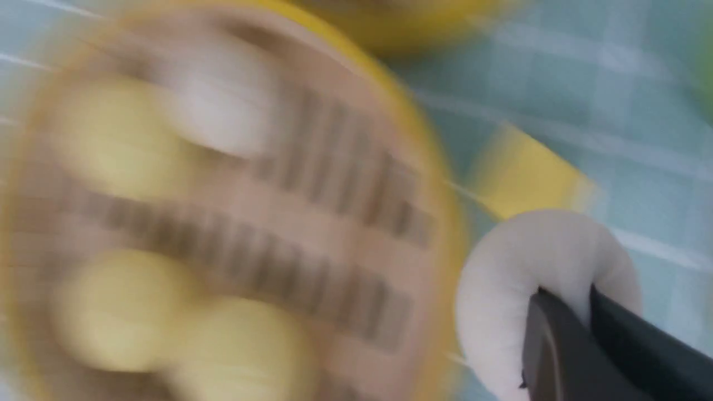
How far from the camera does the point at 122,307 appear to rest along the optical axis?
0.790 feet

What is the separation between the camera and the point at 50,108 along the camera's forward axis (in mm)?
245

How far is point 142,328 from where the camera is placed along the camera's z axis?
0.785 feet

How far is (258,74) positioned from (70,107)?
0.323ft

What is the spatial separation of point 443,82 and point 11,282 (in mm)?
238

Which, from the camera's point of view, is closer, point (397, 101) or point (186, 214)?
point (397, 101)

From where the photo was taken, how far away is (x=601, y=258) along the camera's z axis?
0.12 meters

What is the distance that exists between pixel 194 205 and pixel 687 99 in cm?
24.8

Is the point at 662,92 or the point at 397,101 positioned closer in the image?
the point at 397,101

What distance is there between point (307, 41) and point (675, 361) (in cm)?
19.7

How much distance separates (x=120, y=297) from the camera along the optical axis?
0.24m

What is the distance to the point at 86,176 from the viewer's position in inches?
10.38

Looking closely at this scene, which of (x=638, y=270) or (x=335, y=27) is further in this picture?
(x=335, y=27)

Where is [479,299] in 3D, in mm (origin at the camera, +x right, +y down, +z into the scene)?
(26, 21, 119)

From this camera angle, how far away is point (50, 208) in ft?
0.86

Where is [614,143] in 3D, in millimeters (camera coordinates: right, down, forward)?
(122, -33, 251)

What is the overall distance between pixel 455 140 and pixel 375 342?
0.373 feet

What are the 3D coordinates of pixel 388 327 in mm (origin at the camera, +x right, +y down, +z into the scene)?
(10, 57, 244)

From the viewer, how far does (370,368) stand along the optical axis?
0.24 meters

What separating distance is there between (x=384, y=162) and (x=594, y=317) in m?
0.16

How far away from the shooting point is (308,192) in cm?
26.0
